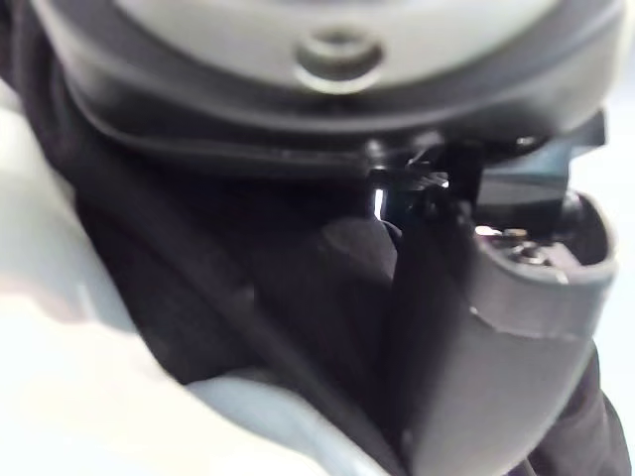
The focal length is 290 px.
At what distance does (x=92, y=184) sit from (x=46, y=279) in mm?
23

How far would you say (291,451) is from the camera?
0.230 feet

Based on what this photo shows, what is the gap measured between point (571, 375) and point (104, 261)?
104mm

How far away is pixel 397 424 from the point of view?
0.067 m

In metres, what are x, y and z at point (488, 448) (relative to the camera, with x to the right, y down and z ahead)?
(0.034, 0.041, 0.063)

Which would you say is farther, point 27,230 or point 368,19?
point 27,230

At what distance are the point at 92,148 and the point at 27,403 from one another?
5.4cm

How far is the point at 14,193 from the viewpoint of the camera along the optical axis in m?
0.061

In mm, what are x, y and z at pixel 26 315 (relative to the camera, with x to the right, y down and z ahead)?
(-64, 13, 61)

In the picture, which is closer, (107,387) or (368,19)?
(368,19)

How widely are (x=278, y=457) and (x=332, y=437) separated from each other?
0.044ft

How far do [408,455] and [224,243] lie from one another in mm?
63

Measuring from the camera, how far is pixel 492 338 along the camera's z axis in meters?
0.052

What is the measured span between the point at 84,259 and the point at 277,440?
0.062 m

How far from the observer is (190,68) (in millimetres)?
45

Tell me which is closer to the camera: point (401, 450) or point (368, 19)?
point (368, 19)

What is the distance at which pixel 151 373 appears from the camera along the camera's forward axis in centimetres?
7.2

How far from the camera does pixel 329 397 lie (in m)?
0.070

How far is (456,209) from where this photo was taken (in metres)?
0.051

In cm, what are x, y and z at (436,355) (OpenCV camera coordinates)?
(2.1, 2.0, 5.8)

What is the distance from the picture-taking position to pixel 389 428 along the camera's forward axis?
0.227 feet
